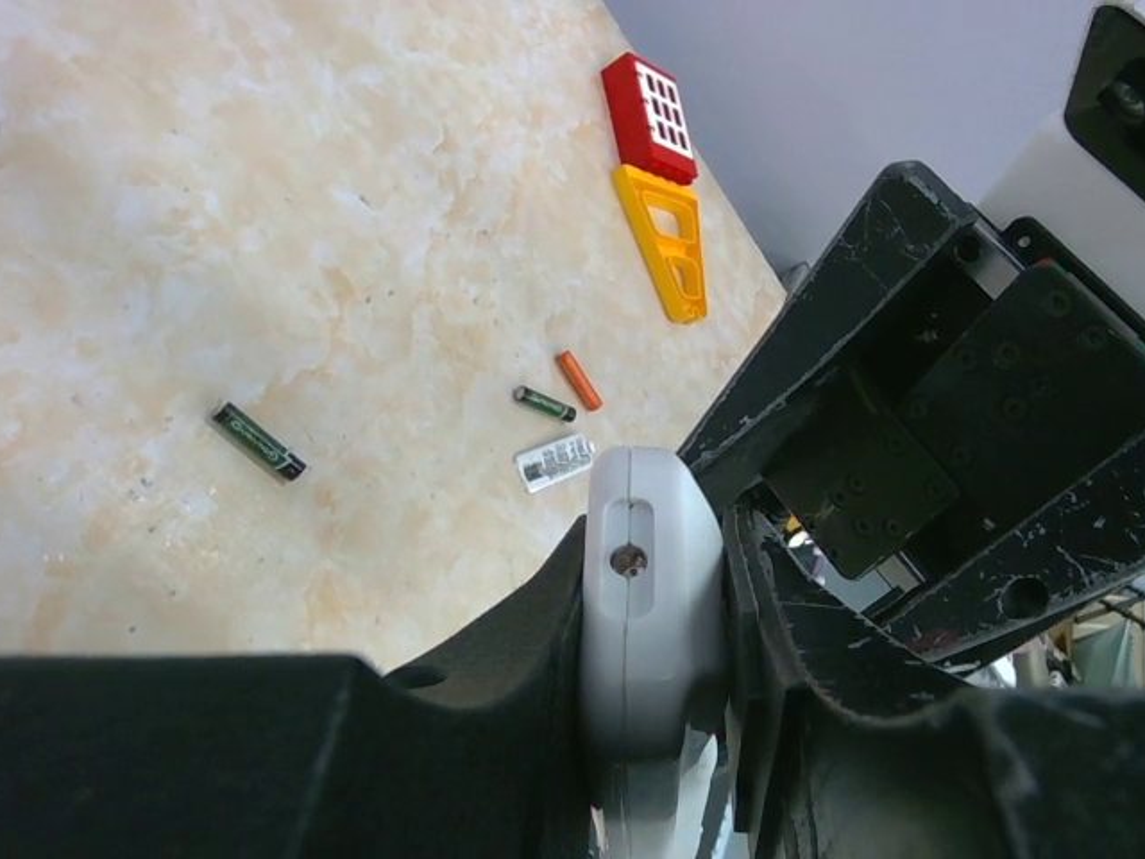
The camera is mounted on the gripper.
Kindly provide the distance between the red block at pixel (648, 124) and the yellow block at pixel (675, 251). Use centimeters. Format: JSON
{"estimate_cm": 10.2}
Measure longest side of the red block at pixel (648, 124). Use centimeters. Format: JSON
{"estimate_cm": 10.0}
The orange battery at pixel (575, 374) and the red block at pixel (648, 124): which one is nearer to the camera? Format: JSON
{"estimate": "orange battery"}
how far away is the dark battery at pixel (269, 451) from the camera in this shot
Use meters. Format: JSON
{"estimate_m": 0.339}
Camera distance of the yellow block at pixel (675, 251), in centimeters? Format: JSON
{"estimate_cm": 64.8}
